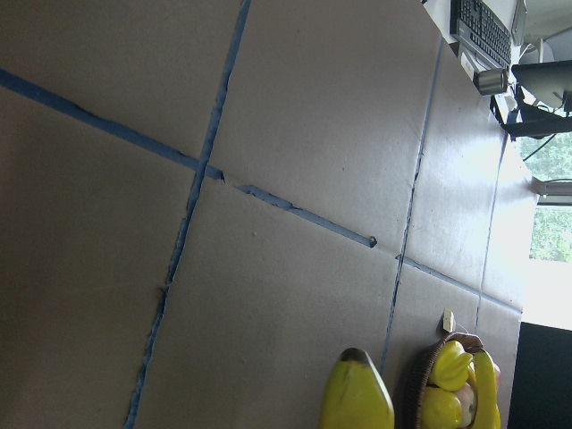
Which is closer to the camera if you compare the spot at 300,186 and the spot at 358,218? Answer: The spot at 300,186
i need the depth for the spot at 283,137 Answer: Approx. 437 millimetres
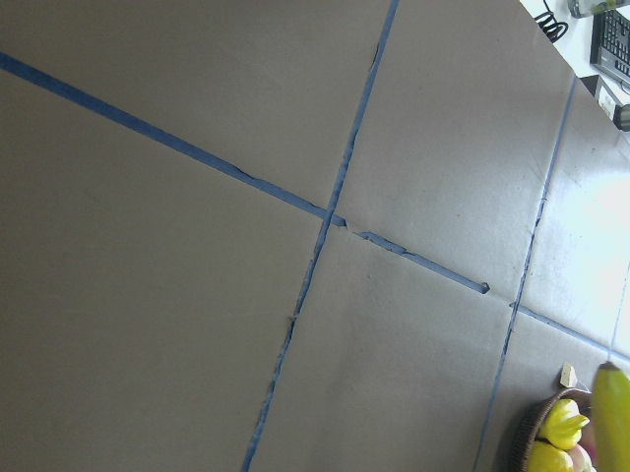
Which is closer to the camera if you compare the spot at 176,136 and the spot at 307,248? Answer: The spot at 176,136
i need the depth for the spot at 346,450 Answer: Approx. 503 millimetres
